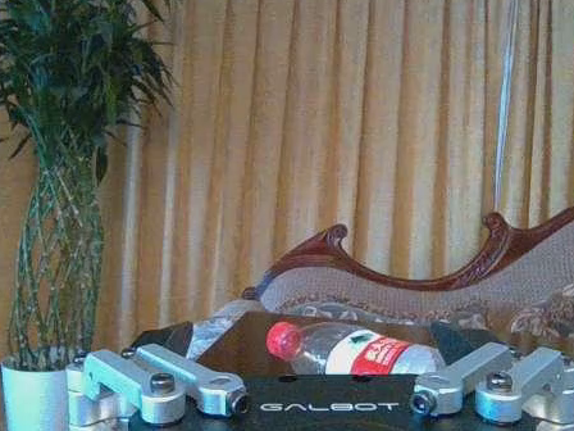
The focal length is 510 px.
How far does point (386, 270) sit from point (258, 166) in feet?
2.557

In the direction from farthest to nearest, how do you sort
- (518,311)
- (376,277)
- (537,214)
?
(537,214)
(376,277)
(518,311)

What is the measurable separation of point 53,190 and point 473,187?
5.752 ft

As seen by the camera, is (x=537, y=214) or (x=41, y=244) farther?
(x=537, y=214)

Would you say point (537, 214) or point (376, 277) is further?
point (537, 214)

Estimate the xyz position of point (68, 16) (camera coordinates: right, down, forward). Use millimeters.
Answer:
(-748, -683, 1717)

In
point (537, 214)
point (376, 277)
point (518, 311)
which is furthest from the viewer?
point (537, 214)

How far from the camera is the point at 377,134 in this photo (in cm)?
236.0

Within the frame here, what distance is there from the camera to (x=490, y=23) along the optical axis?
2295 mm

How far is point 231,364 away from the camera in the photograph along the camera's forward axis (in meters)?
0.483

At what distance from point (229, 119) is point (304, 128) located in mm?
364

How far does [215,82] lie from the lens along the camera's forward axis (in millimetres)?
2448

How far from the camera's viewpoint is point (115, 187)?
2497mm

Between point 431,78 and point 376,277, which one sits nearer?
point 376,277

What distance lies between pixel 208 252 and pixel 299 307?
3.189ft

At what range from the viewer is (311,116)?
2.395 meters

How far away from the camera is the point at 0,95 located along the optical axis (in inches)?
68.90

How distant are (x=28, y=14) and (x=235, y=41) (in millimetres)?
985

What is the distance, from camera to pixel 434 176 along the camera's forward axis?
2333 millimetres

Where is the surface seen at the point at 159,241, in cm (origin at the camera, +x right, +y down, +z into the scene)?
(-62.3, 12.9, 247.2)

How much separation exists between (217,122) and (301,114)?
0.413 m

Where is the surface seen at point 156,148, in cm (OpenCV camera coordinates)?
(-63.9, -33.1, 248.2)

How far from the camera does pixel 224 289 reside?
8.120 feet
